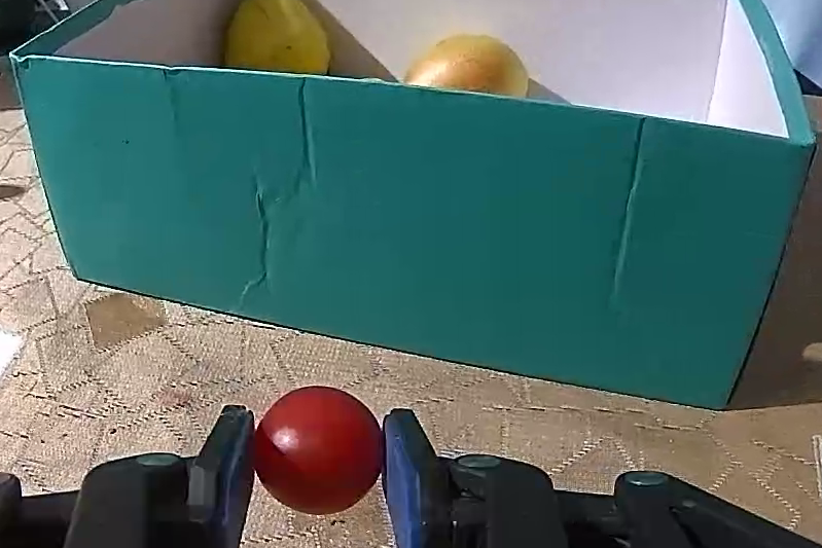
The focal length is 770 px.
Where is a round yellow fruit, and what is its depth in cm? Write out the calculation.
Position in the image: (468, 65)
Opposite edges: (421, 56), (526, 69)
Apparent size = √((526 - 421)² + (69 - 56)²) = 106 px
Physical size ≈ 5.6 cm
Distance from the camera = focal length · physical size / apparent size = 770 · 5.6 / 106 = 40.7 cm
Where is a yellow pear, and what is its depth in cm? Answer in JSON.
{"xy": [276, 34], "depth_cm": 41.3}
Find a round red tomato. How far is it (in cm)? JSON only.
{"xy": [317, 449], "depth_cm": 12.0}
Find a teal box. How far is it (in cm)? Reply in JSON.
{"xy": [407, 209], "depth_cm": 24.8}
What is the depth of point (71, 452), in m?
0.259
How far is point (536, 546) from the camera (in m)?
0.074
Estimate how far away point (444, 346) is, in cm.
27.8
